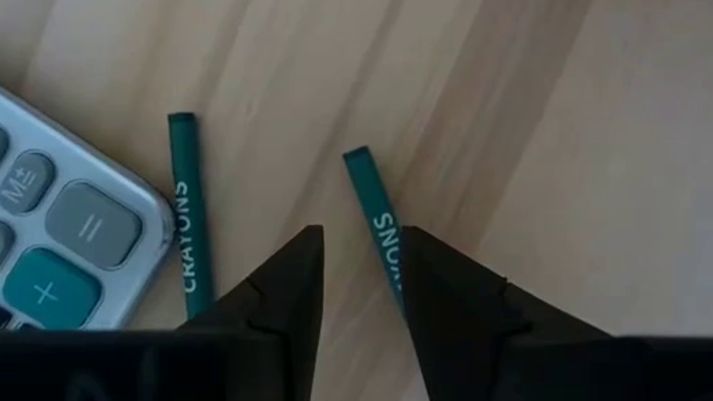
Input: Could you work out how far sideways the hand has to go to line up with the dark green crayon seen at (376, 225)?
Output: Right: 3 mm.
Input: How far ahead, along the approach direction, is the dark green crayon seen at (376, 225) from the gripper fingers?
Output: 13 mm.
